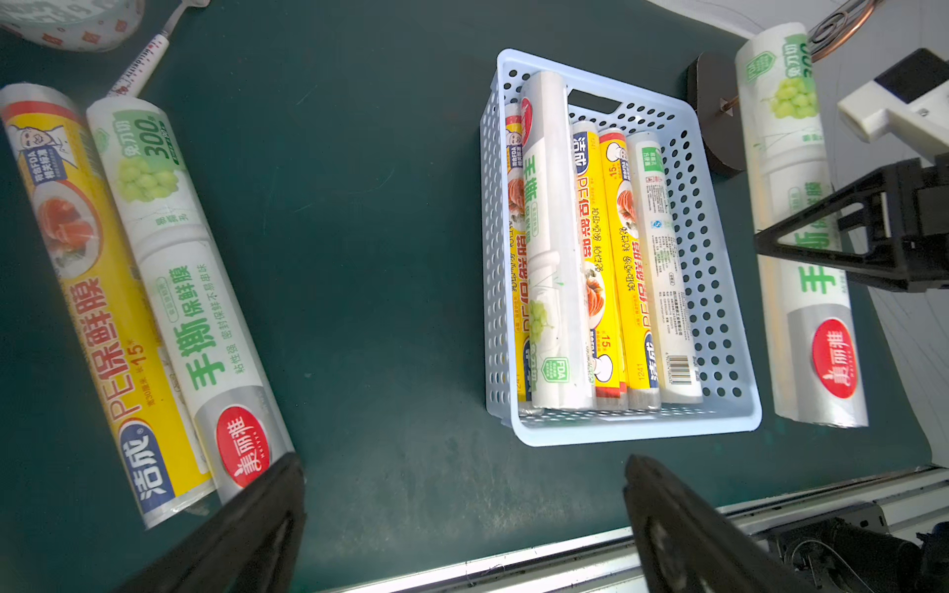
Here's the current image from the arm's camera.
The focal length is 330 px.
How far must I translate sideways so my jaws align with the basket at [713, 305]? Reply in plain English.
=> Just about 255 millimetres right.
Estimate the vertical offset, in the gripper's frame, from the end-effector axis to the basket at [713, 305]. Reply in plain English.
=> Move 82 millimetres down.
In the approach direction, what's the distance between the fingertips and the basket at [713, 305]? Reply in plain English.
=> About 242 millimetres, forward only.
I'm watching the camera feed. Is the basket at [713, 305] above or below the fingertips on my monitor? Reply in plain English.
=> The basket at [713, 305] appears above the fingertips in the image.
